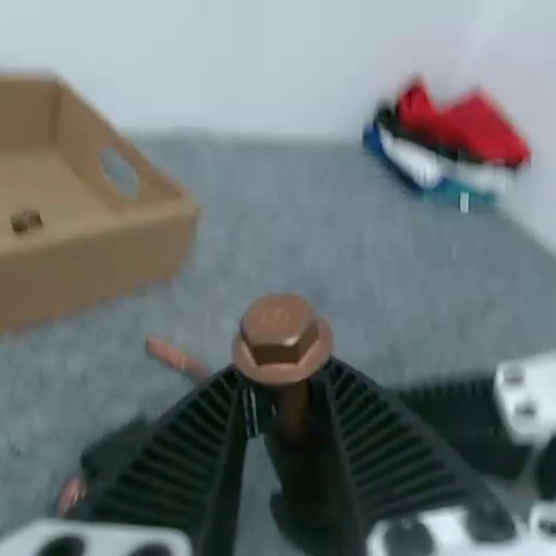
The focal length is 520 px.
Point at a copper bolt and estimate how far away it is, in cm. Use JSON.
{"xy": [282, 344], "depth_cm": 10.1}
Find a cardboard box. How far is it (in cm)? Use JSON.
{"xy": [30, 144], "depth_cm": 43.0}
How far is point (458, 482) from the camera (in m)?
0.082
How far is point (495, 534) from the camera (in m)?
0.072
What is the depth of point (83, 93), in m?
0.481
